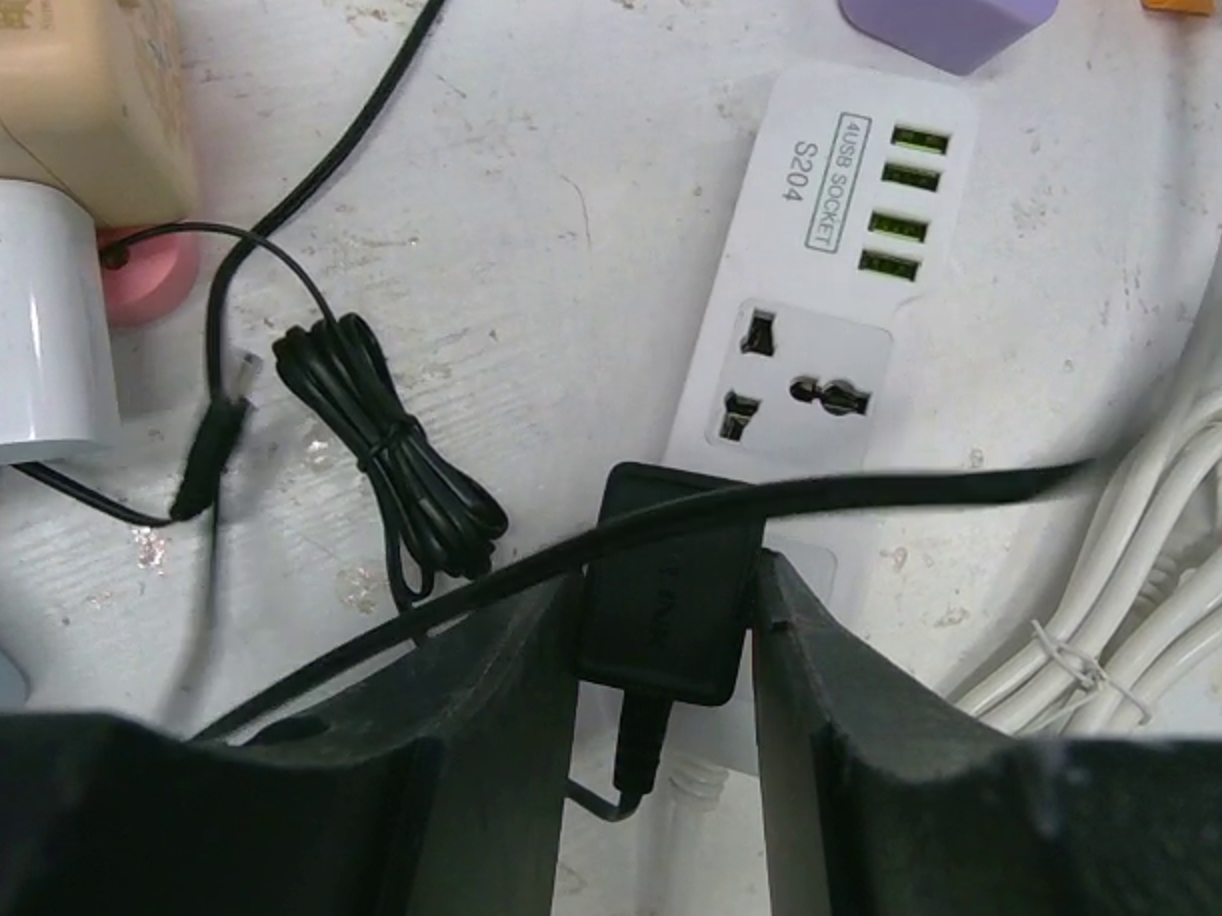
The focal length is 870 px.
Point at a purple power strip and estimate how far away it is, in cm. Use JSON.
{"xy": [951, 19], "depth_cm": 22.6}
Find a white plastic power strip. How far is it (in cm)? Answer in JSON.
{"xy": [867, 137], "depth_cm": 20.7}
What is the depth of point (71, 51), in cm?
11.8
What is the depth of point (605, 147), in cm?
21.6
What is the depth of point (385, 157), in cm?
20.0
